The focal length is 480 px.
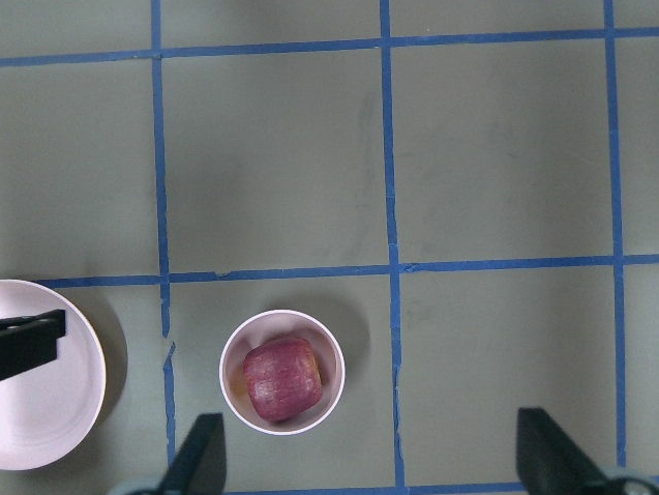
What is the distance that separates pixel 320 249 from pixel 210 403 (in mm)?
203

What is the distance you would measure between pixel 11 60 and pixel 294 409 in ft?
1.53

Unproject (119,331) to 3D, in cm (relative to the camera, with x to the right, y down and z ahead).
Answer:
(-22.4, 9.0, 51.3)

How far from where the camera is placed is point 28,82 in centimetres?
50.8

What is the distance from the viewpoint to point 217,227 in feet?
1.67

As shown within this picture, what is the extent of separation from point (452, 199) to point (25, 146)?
1.496 feet

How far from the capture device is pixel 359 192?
0.51 meters

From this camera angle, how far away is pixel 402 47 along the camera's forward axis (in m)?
0.50

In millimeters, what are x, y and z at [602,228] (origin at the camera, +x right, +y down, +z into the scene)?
(287, -20, 502)

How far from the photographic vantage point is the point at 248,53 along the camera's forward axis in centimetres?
50.4

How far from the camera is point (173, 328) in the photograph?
1.682 feet

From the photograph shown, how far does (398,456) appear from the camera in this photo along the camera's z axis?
511 millimetres

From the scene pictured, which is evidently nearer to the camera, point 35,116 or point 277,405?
point 277,405

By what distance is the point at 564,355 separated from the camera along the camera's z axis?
505mm

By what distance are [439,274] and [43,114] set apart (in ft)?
1.48

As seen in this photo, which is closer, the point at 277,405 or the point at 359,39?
the point at 277,405

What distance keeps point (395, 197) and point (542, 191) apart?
0.15 metres

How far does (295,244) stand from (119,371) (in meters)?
0.23

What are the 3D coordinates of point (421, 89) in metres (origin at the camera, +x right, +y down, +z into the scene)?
(0.096, -0.165, 0.502)

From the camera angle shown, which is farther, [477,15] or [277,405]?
[477,15]

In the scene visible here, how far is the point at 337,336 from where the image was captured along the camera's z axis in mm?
511
